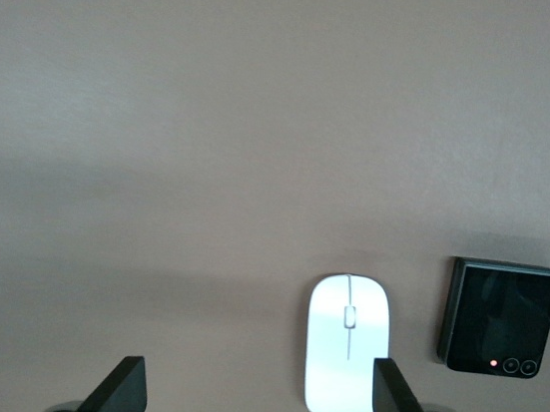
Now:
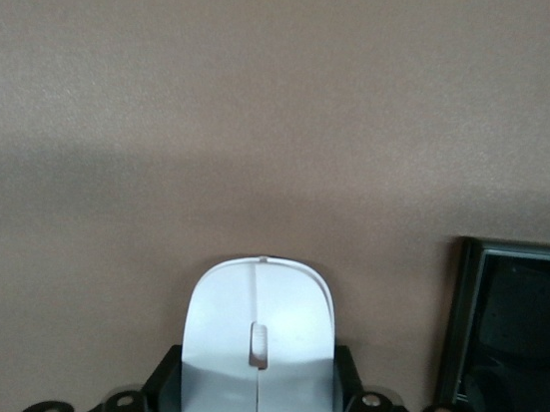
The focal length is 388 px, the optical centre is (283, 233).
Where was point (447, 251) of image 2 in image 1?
[447, 264]
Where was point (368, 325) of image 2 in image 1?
[403, 304]
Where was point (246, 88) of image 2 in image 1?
[343, 177]
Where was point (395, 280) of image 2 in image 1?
[418, 279]
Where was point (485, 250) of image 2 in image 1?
[466, 264]
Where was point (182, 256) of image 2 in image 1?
[304, 265]
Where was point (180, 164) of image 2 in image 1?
[306, 216]
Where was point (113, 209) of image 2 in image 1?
[268, 239]
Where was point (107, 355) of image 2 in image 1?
[258, 319]
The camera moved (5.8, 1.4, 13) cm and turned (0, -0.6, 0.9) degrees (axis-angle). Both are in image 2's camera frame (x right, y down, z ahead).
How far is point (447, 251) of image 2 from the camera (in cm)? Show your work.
Same point in image 1: (447, 264)
Lens distortion: small
With the camera's turn undone = (447, 264) rotated by (0, 0.6, -0.9) degrees = (452, 262)
Parallax in y = 262 - 251 = 11 px
Pixels from centre = 262 - 233 = 29 px
Depth = (focal length * move down - pixels from centre * move ahead) / parallax = (388 * 1.4 - 29 * 13) / 11 = (543.2 - 377) / 11 = 166.2 / 11 = 15.1 cm
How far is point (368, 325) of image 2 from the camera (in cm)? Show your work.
Same point in image 1: (403, 304)
Lens distortion: small
With the camera's turn undone = (403, 304) rotated by (0, 0.6, -0.9) degrees = (409, 302)
Parallax in x = 409 - 368 = 41 px
Pixels from centre = 409 - 283 = 126 px
Depth = (focal length * move right - pixels from centre * move ahead) / parallax = (388 * 5.8 - 126 * 13) / 41 = (2250.4 - 1638) / 41 = 612.4 / 41 = 14.9 cm
